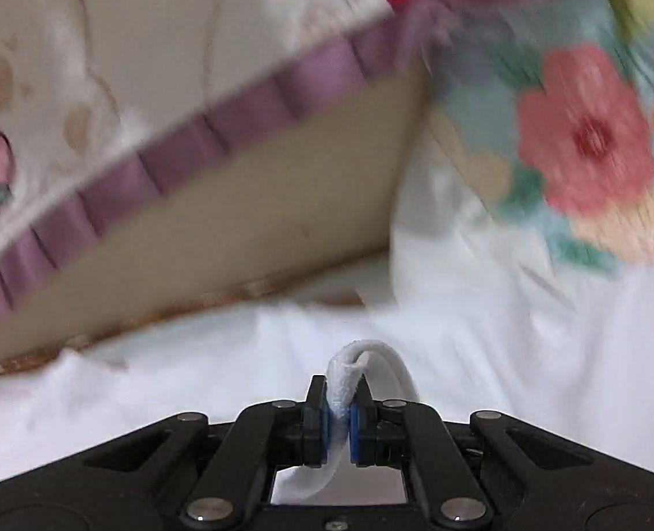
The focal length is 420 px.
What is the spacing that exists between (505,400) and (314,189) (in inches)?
9.03

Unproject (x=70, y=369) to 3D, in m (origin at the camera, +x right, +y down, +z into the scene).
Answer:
(-0.203, 0.079, 0.289)

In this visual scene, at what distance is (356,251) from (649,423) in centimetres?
28.9

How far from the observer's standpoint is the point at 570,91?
1.014 feet

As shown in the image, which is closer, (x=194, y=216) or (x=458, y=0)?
(x=458, y=0)

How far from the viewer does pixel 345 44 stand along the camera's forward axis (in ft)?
0.886

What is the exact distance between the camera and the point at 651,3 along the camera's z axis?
0.823 ft

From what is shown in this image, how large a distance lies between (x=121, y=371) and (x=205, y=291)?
110 millimetres

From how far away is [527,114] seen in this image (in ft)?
1.056

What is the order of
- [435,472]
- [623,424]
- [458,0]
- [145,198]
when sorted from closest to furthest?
[435,472], [623,424], [458,0], [145,198]

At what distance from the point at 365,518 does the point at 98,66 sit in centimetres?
33.4

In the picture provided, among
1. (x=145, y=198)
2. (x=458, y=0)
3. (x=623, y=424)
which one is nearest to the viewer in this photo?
(x=623, y=424)

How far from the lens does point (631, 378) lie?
21.7 centimetres

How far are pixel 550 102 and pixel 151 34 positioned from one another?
0.326m

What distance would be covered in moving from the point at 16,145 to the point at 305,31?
246mm

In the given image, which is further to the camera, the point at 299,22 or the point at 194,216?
the point at 194,216

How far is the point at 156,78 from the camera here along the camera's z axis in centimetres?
28.0

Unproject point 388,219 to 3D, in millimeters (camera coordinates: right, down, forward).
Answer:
(57, -43, 395)

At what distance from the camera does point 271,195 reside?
35.5 centimetres

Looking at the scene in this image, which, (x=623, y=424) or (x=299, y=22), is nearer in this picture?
(x=623, y=424)

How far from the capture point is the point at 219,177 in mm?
332

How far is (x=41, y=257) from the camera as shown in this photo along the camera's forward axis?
0.313 m

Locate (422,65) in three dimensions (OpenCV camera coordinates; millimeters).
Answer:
(77, -164, 319)
